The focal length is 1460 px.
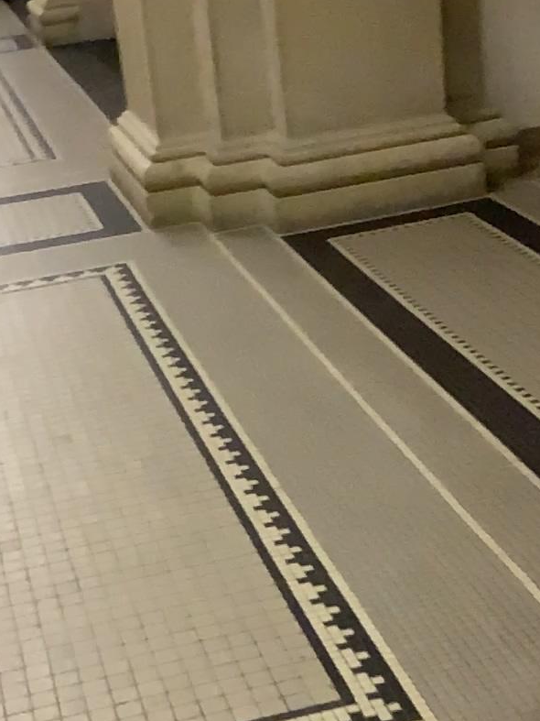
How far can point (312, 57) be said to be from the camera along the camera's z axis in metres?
4.78

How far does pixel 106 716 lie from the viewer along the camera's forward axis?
2.31 meters

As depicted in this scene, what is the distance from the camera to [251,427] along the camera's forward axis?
334 cm

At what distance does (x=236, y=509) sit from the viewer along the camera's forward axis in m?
2.96

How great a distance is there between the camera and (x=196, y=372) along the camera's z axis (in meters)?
3.69

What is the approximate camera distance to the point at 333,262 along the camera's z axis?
443 centimetres

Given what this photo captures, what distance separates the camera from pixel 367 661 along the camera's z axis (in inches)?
93.9
